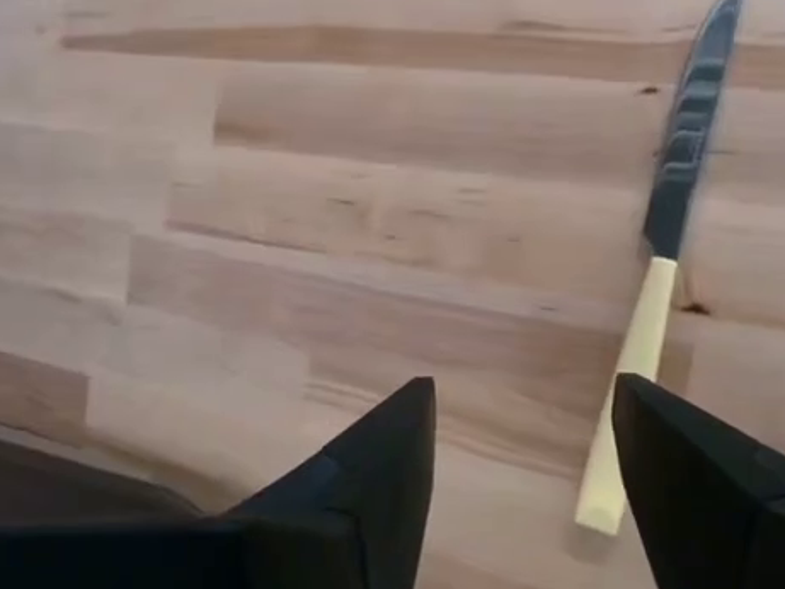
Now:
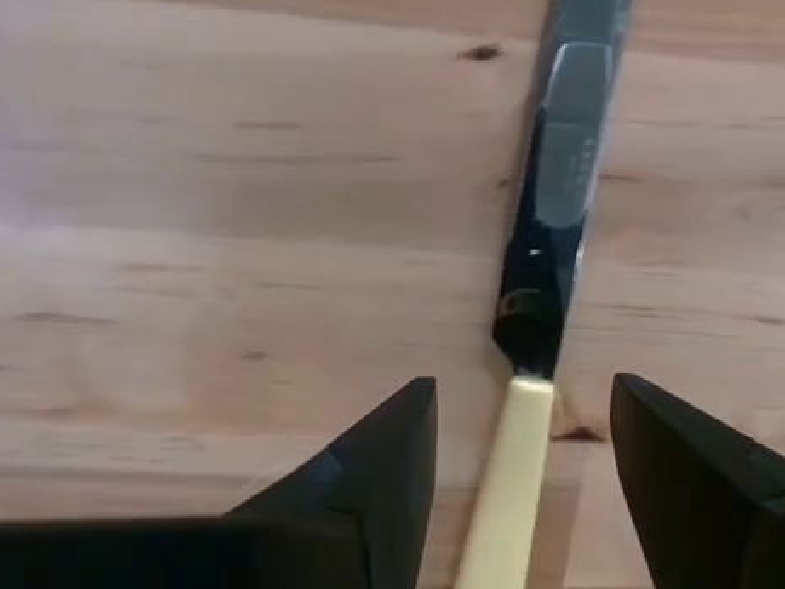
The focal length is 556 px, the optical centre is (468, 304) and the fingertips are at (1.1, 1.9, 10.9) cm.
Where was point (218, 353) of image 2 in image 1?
[497, 237]
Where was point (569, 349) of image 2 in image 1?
[687, 249]
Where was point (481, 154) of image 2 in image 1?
[644, 139]
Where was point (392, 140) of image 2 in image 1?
[599, 133]
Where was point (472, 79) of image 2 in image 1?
[644, 103]
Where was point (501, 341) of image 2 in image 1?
[647, 236]
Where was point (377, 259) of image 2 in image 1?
[582, 191]
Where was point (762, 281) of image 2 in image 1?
out of view
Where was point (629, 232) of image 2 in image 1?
[731, 182]
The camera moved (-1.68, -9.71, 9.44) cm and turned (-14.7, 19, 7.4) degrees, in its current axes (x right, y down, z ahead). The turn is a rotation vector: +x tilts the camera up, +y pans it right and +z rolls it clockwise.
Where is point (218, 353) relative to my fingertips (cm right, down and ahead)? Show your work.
Match in image 1: (497, 237)
Lens distortion: small
Without the rotation = (497, 237) rotated by (14.7, -19, -7.4) degrees = (283, 86)
Disparity in y = 86 − 353 = -267 px
Pixels from centre = 86 − 304 = -218 px
Depth = (focal length × move down − pixels from centre × move ahead) ÷ disparity = (556 × (-9.71) − (-218) × 9.44) ÷ (-267) = (-5398.76 − (-2057.92)) ÷ (-267) = -3340.84 ÷ (-267) = 12.5 cm
Right of the camera = (x − centre x) × depth ÷ focal length = (218 − 468) × 12.5 ÷ 556 = -5.6 cm
Down from the camera = (y − centre y) × depth ÷ focal length = (353 − 304) × 12.5 ÷ 556 = 1.1 cm
Offset = (right, down, depth) − fingertips = (-5.6, 1.1, 12.5) − (1.1, 1.9, 10.9) = (-6.7, -0.8, 1.6) cm
If I closed now, would that point be between the fingertips? no
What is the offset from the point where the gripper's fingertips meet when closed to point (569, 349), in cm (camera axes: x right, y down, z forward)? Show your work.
Match in image 1: (687, 249)
Lens distortion: small
Without the rotation = (687, 249) rotated by (14.7, -19, -7.4) degrees = (481, 90)
Disparity in y = 90 − 349 = -259 px
Pixels from centre = 90 − 304 = -214 px
Depth = (focal length × move down − pixels from centre × move ahead) ÷ disparity = (556 × (-9.71) − (-214) × 9.44) ÷ (-259) = (-5398.76 − (-2020.16)) ÷ (-259) = -3378.6 ÷ (-259) = 13.0 cm
Right of the camera = (x − centre x) × depth ÷ focal length = (569 − 468) × 13.0 ÷ 556 = 2.4 cm
Down from the camera = (y − centre y) × depth ÷ focal length = (349 − 304) × 13.0 ÷ 556 = 1.1 cm
Offset = (right, down, depth) − fingertips = (2.4, 1.1, 13.0) − (1.1, 1.9, 10.9) = (1.3, -0.8, 2.1) cm
If I closed now, would that point be between the fingertips? no
